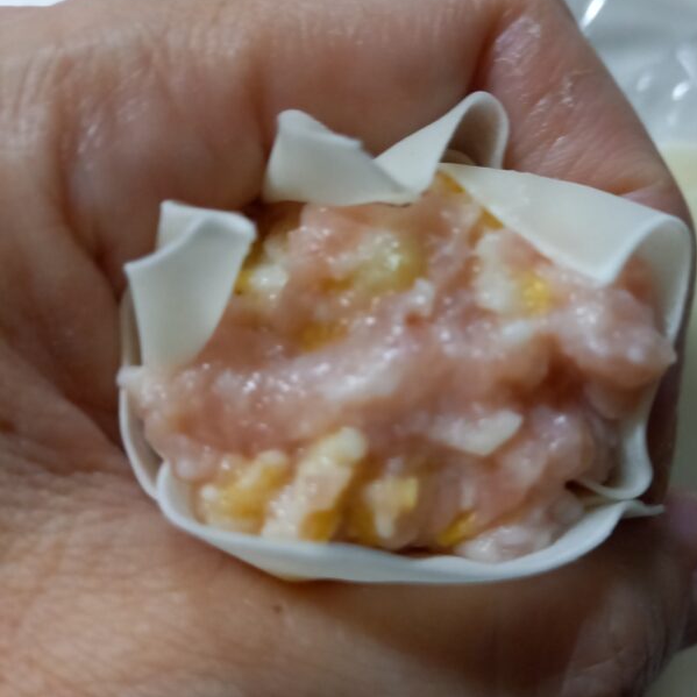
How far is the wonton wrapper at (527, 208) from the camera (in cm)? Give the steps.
Endpoints: (121, 323), (683, 323)
Physical size ≈ 7.1 cm
Size in pixels = 683 - 121 = 562 px
Focal length ≈ 860 px
Distance from the camera = focal length · physical size / size in pixels = 860 · 7.1 / 562 = 10.9 cm
